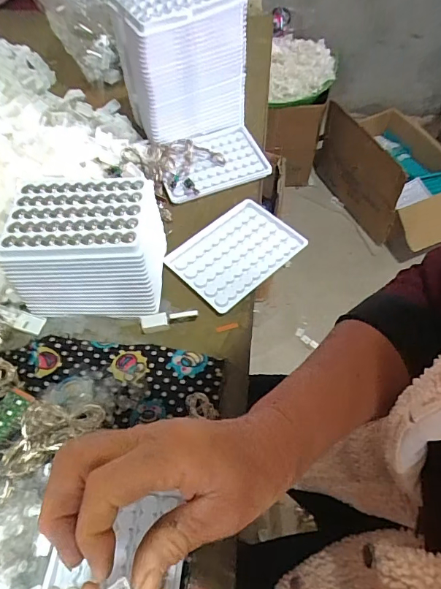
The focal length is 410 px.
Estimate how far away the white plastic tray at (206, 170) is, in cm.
51.9
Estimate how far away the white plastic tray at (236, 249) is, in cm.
45.1
